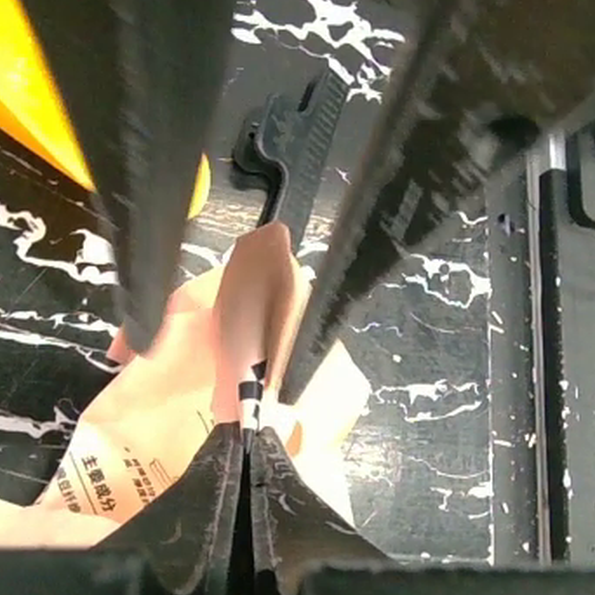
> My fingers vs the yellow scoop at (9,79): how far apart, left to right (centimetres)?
Roughly 10 cm left for the yellow scoop at (9,79).
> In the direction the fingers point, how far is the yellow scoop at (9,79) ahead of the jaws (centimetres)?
That'd be 18 cm.
